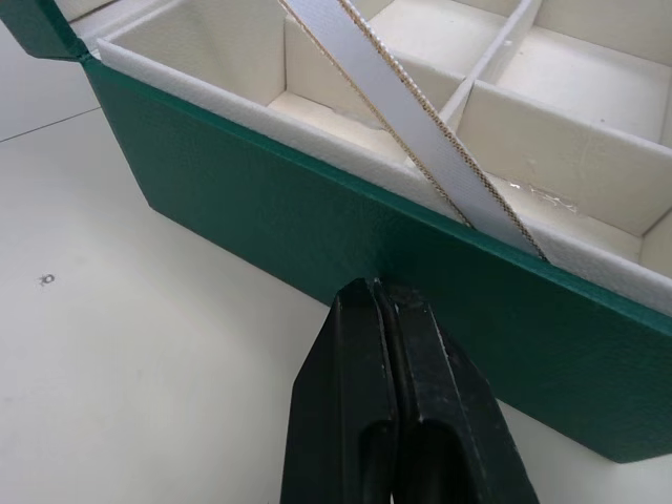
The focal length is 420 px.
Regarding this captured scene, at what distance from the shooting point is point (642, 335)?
2.99 inches

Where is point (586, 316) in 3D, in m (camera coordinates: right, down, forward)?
(0.048, 0.013, 0.079)

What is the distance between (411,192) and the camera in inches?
3.38

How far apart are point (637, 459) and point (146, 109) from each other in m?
0.158

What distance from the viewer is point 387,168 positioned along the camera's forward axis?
8.6 centimetres

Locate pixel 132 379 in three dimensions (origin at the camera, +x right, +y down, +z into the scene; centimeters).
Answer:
(-6.1, 3.9, 12.3)

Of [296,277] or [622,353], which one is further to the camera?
[296,277]

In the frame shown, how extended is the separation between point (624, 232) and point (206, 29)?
17.3cm

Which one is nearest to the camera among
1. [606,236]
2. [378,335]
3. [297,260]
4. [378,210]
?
[378,335]

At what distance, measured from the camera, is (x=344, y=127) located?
180 mm

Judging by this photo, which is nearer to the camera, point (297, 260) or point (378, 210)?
point (378, 210)

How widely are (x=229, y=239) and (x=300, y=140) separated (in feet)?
0.189

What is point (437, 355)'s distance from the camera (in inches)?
2.55

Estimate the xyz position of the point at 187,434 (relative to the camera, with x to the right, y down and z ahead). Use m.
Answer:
(-0.042, 0.052, 0.116)

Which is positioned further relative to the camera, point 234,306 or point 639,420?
point 234,306

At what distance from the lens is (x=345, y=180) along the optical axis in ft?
0.292

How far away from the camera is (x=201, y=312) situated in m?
0.136

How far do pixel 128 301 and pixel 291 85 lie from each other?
118mm

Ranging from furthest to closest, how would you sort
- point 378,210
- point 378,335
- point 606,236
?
point 606,236, point 378,210, point 378,335

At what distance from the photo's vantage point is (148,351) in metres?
0.128

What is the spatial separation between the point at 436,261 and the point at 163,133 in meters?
0.079

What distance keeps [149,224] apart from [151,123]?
5.4 centimetres

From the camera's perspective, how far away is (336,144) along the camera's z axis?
8.9cm
